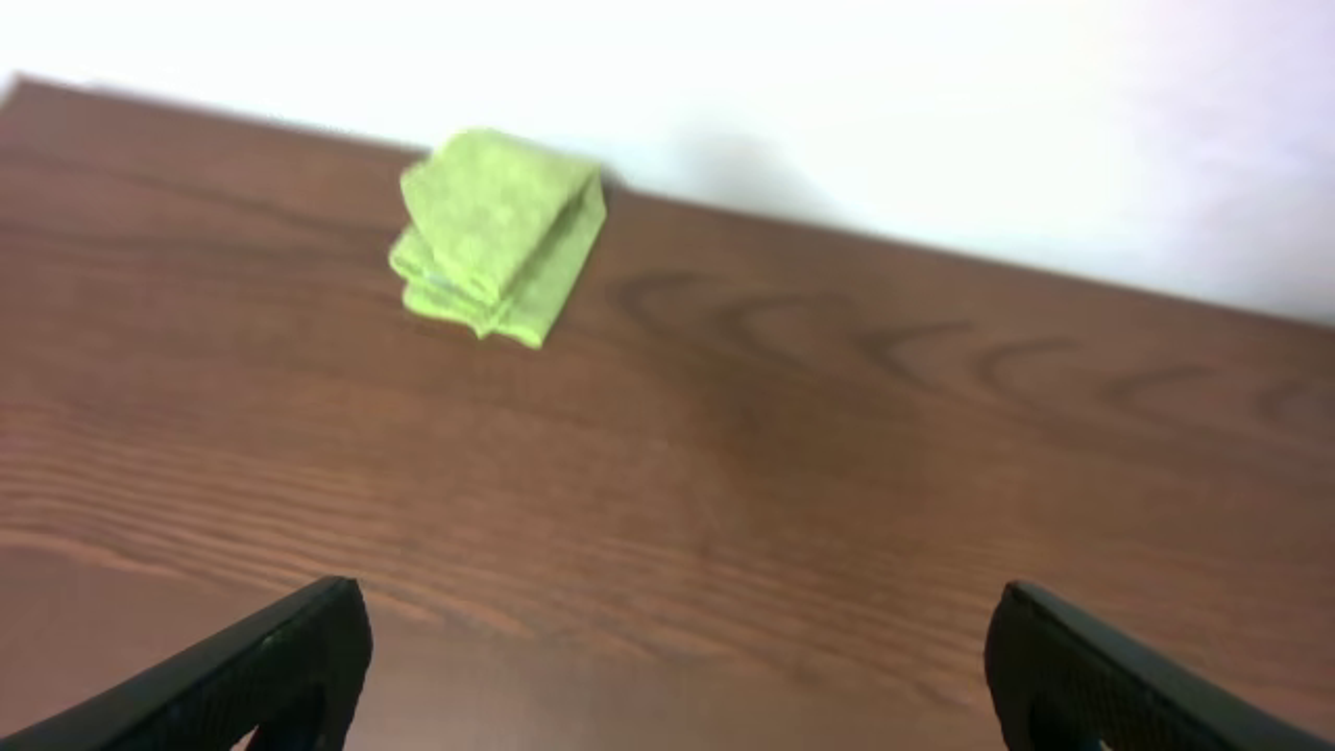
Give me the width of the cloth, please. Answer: About 13.3cm across.
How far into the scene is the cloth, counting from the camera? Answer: I'd say 46.0cm.
